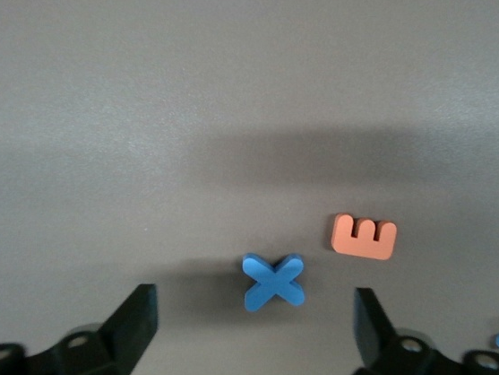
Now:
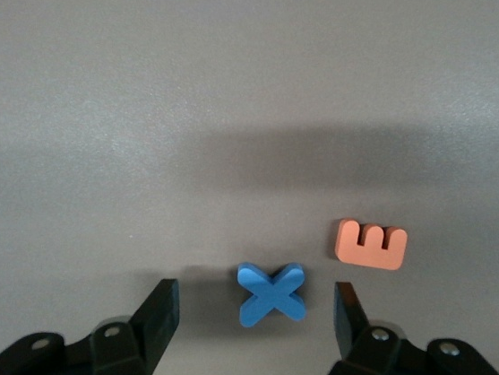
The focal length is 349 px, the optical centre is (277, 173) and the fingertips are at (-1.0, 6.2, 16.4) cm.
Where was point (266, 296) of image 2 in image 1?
[268, 283]
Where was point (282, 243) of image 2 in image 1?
[283, 235]
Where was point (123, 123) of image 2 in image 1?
[138, 126]
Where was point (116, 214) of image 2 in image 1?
[132, 210]
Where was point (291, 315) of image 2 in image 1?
[291, 300]
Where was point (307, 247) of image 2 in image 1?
[306, 239]
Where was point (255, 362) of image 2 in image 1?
[259, 344]
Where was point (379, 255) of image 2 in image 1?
[371, 246]
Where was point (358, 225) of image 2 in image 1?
[352, 219]
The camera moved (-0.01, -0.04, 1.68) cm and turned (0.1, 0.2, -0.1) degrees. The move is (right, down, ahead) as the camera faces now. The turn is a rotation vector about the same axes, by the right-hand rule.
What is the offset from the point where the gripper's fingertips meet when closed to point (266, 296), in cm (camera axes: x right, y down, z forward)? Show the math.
Match in image 1: (268, 283)
Lens distortion: small
Corrected for the turn = (268, 283) rotated by (-0.1, -0.2, 0.1) degrees = (267, 284)
Parallax in y = 284 - 296 = -12 px
Pixels from centre = 284 - 173 = 111 px
Depth = (focal length * move down - pixels from centre * move ahead) / parallax = (349 * (-0.04) - 111 * 1.68) / (-12) = (-13.96 - 186.48) / (-12) = -200.44 / (-12) = 16.7 cm
Right of the camera = (x - centre x) * depth / focal length = (266 - 277) * 16.7 / 349 = -0.5 cm
Down from the camera = (y - centre y) * depth / focal length = (296 - 173) * 16.7 / 349 = 5.9 cm
From the fingertips = (right, down, depth) - fingertips = (-0.5, 5.9, 16.7) - (-1.0, 6.2, 16.4) = (0.5, -0.3, 0.3) cm
Between the fingers? yes
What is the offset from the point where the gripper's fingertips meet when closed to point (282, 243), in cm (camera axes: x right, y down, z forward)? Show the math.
Match in image 1: (283, 235)
Lens distortion: small
Corrected for the turn = (283, 235) rotated by (-0.1, -0.2, 0.1) degrees = (282, 236)
Parallax in y = 236 - 243 = -7 px, too small to triangulate
Depth by eye ~ 17.0 cm
Right of the camera = (x - centre x) * depth / focal length = (282 - 277) * 17.0 / 349 = 0.2 cm
Down from the camera = (y - centre y) * depth / focal length = (243 - 173) * 17.0 / 349 = 3.4 cm
From the fingertips = (right, down, depth) - fingertips = (0.2, 3.4, 17.0) - (-1.0, 6.2, 16.4) = (1.2, -2.8, 0.6) cm
Between the fingers? no
